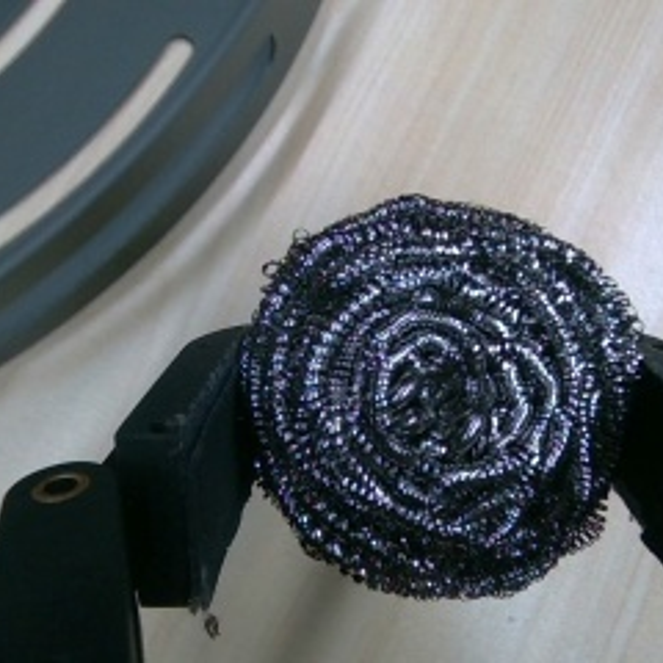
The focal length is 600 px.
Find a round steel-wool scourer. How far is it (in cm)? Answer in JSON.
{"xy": [443, 360], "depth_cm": 8.0}
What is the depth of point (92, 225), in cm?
13.3
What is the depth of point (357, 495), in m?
0.081
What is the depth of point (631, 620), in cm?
16.0
